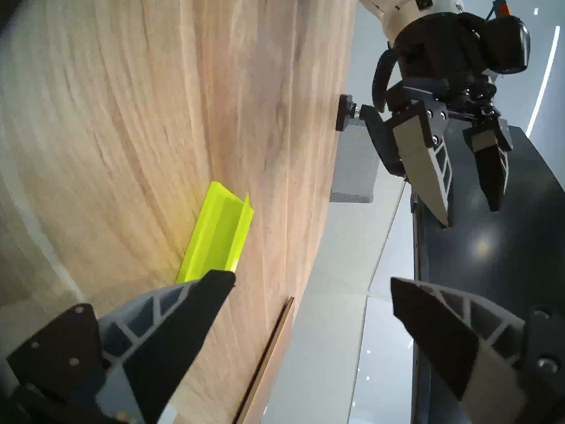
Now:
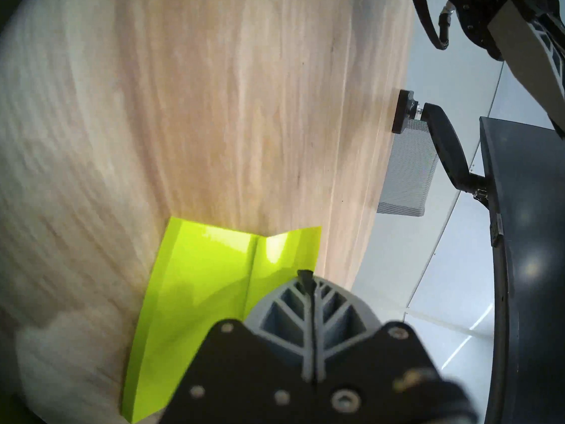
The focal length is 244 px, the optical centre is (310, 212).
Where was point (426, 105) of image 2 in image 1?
[363, 106]
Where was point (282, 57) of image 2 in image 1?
[255, 100]
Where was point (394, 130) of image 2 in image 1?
[337, 128]
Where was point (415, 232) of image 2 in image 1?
[369, 219]
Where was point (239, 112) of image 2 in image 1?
[237, 131]
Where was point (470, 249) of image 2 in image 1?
hidden
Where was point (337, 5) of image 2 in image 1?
[283, 59]
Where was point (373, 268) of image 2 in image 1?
[334, 256]
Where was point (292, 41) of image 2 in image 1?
[260, 90]
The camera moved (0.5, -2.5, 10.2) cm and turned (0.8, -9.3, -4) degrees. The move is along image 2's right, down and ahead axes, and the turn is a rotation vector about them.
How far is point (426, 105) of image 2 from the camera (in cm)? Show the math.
Same point in image 1: (363, 106)
Lens distortion: too large to triangulate
Estimated depth ≈ 55.0 cm
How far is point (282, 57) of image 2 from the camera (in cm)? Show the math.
Same point in image 1: (255, 100)
Lens distortion: too large to triangulate
Estimated depth ≈ 9.9 cm
